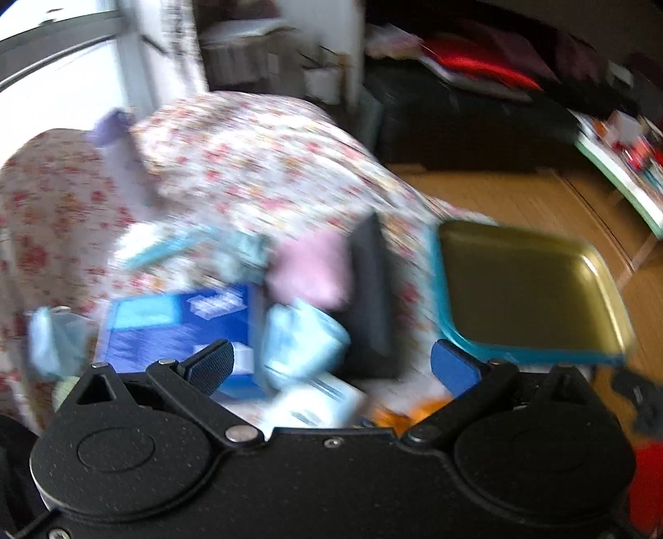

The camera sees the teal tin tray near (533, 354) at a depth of 9.5 inches.
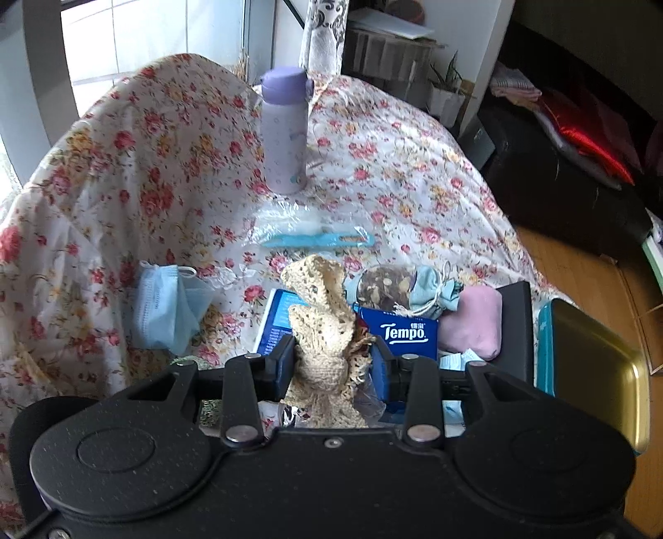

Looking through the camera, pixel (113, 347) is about 7.9 inches away.
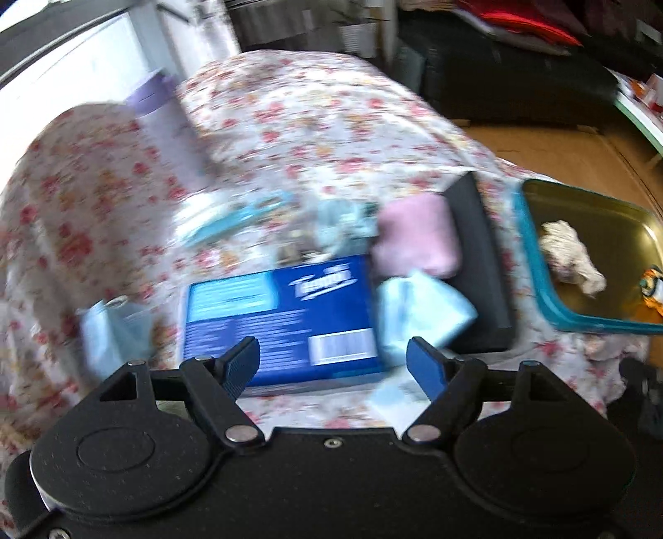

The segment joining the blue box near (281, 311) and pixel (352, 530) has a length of 7.4 inches.
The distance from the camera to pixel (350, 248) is 9.5 inches.
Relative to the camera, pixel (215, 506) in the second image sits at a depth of 1.5 inches.
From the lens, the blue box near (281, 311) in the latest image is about 8.6 inches away.
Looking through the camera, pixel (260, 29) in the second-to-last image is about 38.8 inches away.
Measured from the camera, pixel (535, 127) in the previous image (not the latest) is 37.7 inches away.
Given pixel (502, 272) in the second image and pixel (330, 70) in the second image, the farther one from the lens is pixel (330, 70) in the second image.
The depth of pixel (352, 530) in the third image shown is 1.4 inches.
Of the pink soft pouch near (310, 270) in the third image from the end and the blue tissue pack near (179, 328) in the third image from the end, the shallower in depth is the blue tissue pack.
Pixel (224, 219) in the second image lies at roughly 14.8 inches from the camera.
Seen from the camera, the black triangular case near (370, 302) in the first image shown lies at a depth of 9.9 inches.
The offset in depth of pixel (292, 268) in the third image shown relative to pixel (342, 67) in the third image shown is -12.8 inches.
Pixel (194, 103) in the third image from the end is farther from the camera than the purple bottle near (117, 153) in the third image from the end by 12.2 inches.
